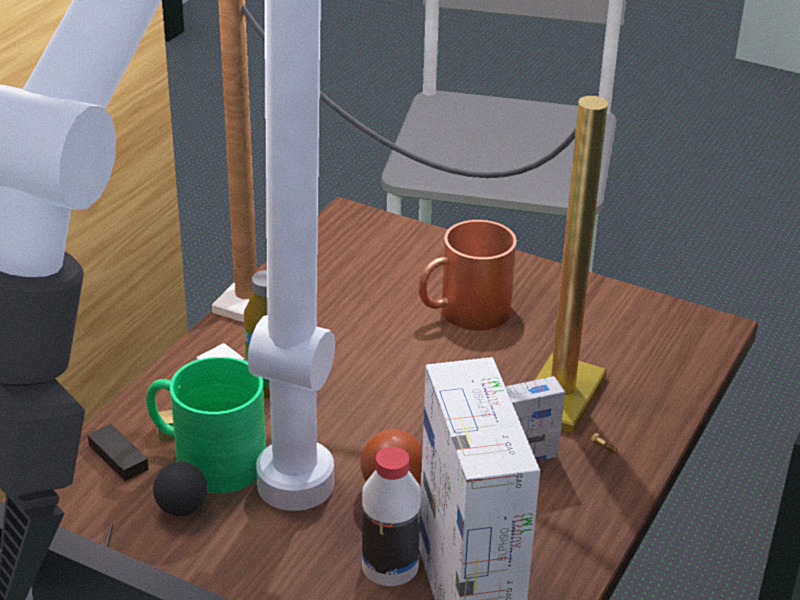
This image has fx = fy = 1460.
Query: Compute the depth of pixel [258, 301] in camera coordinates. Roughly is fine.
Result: 1.5 metres
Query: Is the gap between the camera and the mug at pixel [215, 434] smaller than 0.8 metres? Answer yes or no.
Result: no
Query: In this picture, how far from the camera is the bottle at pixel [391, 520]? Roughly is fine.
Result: 1.3 metres
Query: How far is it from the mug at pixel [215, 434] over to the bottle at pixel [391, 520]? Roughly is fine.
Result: 0.2 metres
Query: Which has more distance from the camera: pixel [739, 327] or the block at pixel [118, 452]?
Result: pixel [739, 327]
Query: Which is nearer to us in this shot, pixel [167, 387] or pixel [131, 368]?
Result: pixel [167, 387]
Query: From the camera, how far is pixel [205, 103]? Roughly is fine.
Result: 4.1 metres
